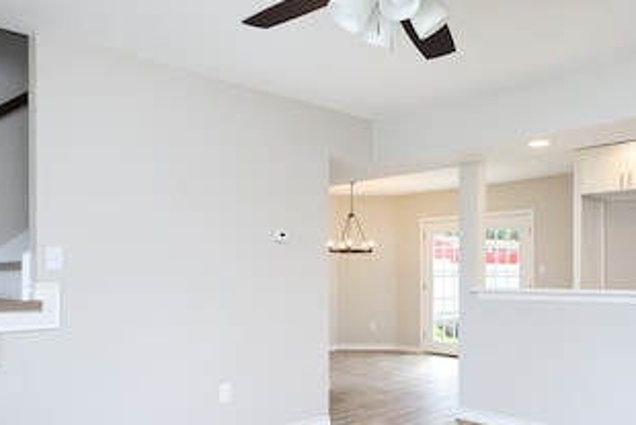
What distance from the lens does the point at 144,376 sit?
3.43 metres

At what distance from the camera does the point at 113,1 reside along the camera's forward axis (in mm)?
2943

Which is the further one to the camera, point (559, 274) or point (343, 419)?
point (559, 274)

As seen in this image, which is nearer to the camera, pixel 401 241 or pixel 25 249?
pixel 25 249

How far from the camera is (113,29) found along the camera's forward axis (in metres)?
3.27

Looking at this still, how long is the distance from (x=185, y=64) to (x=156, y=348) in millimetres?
1756

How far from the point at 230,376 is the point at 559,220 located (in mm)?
4810

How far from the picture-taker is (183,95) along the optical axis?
12.4 ft

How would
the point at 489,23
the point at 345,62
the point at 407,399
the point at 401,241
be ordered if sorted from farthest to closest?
1. the point at 401,241
2. the point at 407,399
3. the point at 345,62
4. the point at 489,23

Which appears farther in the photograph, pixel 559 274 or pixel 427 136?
pixel 559 274

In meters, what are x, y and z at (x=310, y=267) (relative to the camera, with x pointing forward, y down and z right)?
(4.32, 0.45, -0.03)

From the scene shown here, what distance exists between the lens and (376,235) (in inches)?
356

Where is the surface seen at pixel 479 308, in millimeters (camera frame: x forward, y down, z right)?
(4404, 800, 1337)

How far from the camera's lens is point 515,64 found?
350cm

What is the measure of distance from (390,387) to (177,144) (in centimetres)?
353

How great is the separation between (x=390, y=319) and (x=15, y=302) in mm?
6590

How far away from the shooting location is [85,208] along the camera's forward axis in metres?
3.34

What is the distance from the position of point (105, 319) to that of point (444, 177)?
5043 mm

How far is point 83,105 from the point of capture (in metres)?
3.40

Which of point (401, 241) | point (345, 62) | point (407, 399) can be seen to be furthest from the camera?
point (401, 241)

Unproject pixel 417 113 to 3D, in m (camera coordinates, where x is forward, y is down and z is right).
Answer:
(4.57, -0.76, 0.83)

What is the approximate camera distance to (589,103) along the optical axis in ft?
11.5

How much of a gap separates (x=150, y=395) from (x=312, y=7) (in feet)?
8.14
